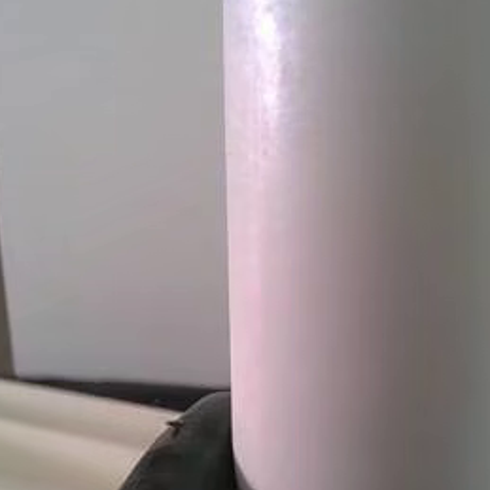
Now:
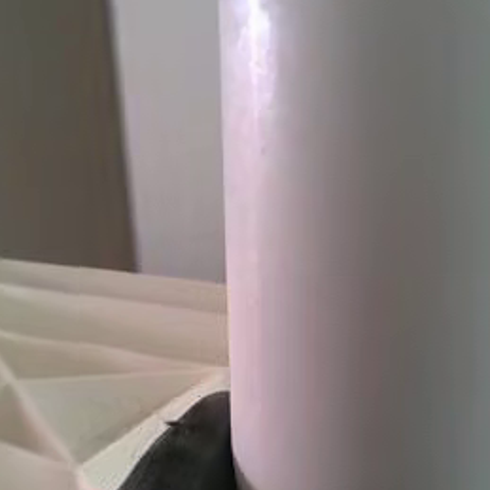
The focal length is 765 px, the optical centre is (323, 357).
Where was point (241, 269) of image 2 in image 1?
on the gripper
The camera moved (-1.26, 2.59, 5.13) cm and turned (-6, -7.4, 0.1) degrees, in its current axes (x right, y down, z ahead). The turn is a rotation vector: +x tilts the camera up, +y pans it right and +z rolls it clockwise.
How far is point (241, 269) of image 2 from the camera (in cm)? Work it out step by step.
In image 1: it moves with the camera, so can't triangulate
Estimated depth ≈ 6.8 cm
